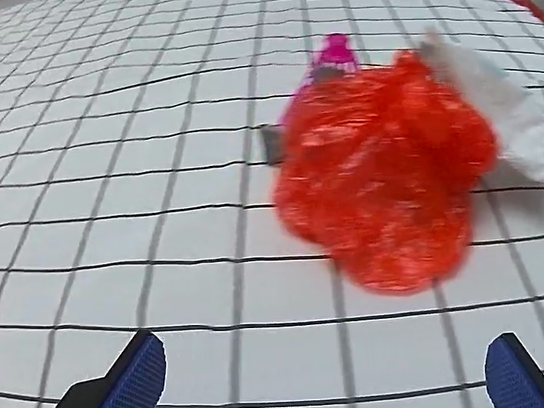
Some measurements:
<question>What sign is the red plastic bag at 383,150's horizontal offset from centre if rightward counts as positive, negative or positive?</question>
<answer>positive</answer>
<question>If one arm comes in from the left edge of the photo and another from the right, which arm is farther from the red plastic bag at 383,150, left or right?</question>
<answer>left</answer>
